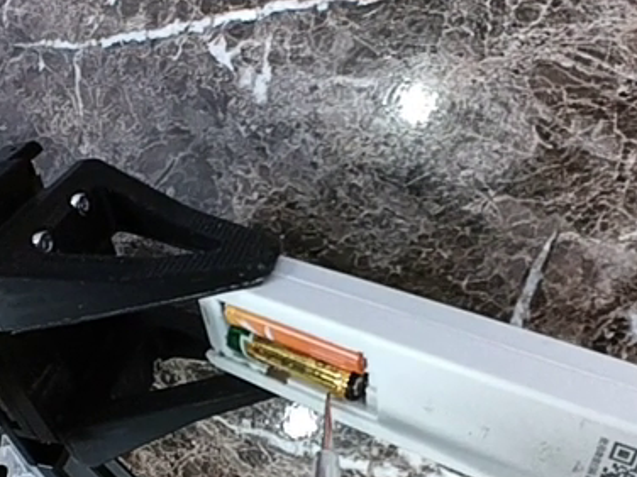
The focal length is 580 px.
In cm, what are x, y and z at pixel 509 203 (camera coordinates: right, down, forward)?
(5.8, -1.1, 17.1)

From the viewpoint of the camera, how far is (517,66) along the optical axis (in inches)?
6.70

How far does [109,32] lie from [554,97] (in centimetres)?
22.4

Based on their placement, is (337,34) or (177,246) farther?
(337,34)

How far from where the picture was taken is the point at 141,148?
26.1 centimetres

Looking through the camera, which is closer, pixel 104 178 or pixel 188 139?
pixel 104 178

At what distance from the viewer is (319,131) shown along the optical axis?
20.9 cm

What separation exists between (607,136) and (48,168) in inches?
11.09

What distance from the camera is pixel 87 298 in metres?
0.14

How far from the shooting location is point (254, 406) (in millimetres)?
220

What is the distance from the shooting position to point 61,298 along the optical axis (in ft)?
0.45

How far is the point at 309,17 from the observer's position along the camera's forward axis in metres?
0.21

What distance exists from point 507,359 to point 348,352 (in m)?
0.04

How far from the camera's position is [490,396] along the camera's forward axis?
4.41 inches

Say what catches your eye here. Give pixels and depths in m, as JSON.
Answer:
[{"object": "gold battery", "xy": [300, 371], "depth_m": 0.148}]

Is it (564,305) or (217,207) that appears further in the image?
(217,207)

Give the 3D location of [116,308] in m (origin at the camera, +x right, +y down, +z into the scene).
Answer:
(-0.052, 0.017, 0.141)

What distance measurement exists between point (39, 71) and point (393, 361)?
298 mm
